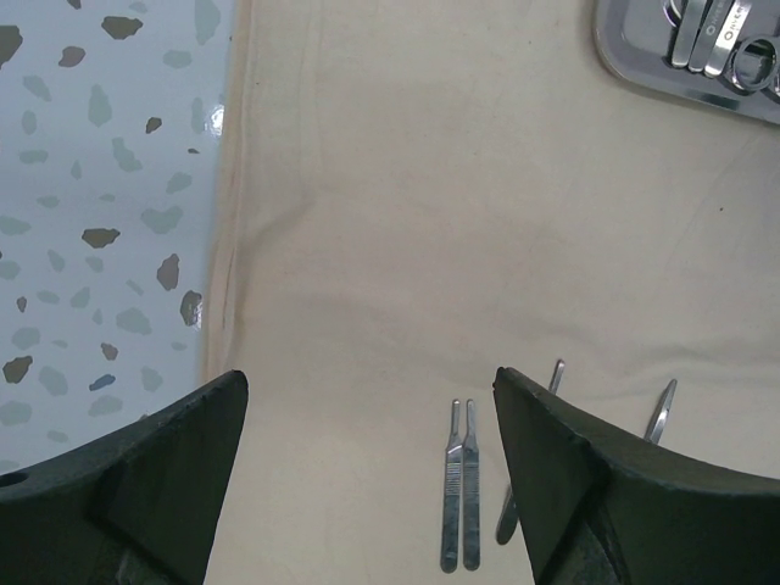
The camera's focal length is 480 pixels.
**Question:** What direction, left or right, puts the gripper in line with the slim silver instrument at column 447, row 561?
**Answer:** right

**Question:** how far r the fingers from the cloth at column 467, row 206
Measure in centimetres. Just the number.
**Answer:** 14.8

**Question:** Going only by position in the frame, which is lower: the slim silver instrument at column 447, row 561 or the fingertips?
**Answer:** the slim silver instrument at column 447, row 561

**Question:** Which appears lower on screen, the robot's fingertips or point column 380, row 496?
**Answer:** point column 380, row 496

